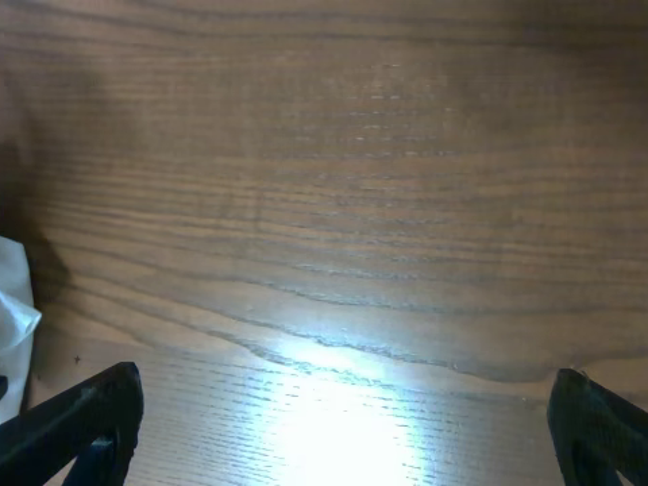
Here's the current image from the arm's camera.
[INFO] closest between the spot at pixel column 24, row 285 and the spot at pixel column 551, row 30: spot at pixel column 551, row 30
[INFO] closest between the spot at pixel column 612, row 447 and the spot at pixel column 285, row 108: spot at pixel column 612, row 447
[INFO] closest between the spot at pixel column 564, row 164 and the spot at pixel column 49, row 373: spot at pixel column 564, row 164
[INFO] the spot at pixel column 162, row 70 depth estimate (cm): 27.6
[INFO] true distance the spot at pixel column 551, row 30 to the spot at pixel column 162, row 70 (cm): 22.3
